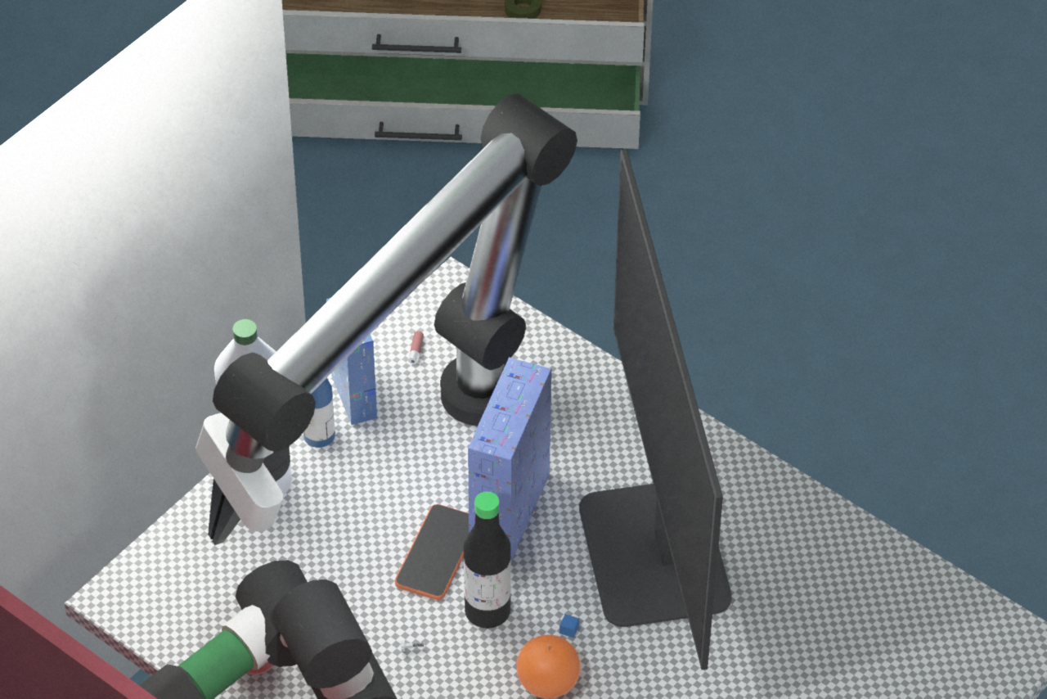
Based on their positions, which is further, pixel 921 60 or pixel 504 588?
pixel 921 60

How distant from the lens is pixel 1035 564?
5.12 metres

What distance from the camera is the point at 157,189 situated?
430.4cm

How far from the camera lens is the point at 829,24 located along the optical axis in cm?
595.5

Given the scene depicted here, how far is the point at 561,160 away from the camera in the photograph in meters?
3.96

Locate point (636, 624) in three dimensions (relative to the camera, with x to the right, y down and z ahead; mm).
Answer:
(147, 356, 3999)

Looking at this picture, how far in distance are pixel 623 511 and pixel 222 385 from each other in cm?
66.6

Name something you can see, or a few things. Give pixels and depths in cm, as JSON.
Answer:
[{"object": "phone", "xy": [434, 553], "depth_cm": 406.6}, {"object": "box", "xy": [513, 447], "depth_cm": 391.0}]

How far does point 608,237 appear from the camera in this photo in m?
5.59

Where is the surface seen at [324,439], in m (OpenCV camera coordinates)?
(-0.270, 0.122, 4.181)

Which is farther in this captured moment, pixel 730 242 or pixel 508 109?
pixel 730 242

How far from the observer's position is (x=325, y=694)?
3.76 metres

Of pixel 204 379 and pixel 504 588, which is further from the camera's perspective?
pixel 204 379

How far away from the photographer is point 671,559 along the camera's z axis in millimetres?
4046

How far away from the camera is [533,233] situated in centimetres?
559.7

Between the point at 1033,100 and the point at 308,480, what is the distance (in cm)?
218.5

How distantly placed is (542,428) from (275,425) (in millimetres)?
485

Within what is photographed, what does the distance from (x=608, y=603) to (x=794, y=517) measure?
11.48 inches
